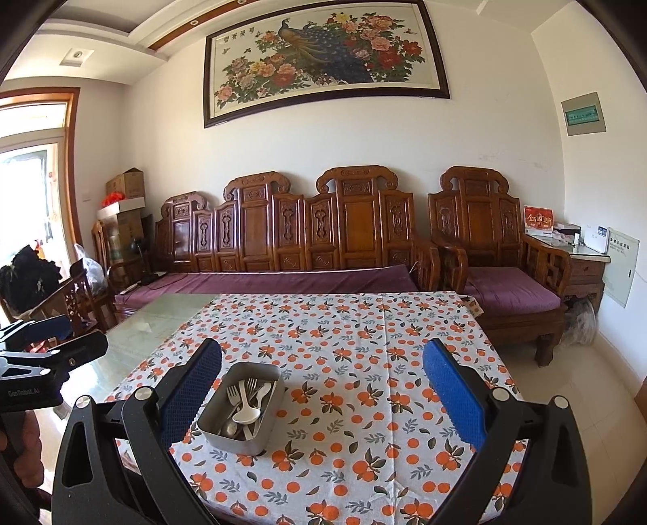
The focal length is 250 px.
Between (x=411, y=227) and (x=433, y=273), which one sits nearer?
(x=433, y=273)

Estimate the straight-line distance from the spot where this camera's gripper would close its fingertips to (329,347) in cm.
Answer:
54.3

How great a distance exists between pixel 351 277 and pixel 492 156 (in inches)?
51.01

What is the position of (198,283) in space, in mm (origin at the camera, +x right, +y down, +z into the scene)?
(-838, 72, 1548)

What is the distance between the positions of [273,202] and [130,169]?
5.099 ft

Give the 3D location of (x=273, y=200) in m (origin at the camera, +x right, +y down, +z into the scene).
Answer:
(-0.327, -0.488, 1.625)

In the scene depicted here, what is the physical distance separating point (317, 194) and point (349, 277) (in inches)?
24.18

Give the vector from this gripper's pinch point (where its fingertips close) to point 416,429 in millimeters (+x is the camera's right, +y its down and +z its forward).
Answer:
(170, 249, 235)

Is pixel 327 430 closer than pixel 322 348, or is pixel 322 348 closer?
pixel 327 430

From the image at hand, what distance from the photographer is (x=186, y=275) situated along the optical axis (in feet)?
5.750

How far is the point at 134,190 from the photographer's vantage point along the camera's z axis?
5.664ft

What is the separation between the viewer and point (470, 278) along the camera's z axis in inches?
46.29

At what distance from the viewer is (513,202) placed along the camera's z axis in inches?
50.21

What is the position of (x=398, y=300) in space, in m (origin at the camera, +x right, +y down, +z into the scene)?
(0.274, 0.100, 0.868)

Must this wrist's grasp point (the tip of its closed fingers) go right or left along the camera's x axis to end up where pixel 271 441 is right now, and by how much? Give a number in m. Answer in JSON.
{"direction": "left", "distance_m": 0.094}

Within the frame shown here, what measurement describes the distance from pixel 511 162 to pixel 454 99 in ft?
1.940

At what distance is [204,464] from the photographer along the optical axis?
0.306 meters

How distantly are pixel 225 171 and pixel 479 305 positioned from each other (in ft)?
6.057

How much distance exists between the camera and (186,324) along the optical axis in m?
0.803

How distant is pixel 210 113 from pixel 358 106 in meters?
1.138

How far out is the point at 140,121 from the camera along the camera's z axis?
1637 millimetres

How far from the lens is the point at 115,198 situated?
156.7 centimetres

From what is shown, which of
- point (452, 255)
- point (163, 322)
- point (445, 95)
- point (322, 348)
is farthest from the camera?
point (445, 95)

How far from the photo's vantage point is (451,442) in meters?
0.317

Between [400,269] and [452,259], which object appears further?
[400,269]

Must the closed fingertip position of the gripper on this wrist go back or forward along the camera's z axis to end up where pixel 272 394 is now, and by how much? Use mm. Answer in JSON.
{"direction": "forward", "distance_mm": 298}

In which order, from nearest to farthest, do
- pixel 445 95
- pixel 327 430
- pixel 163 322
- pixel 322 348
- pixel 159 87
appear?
1. pixel 327 430
2. pixel 322 348
3. pixel 163 322
4. pixel 445 95
5. pixel 159 87
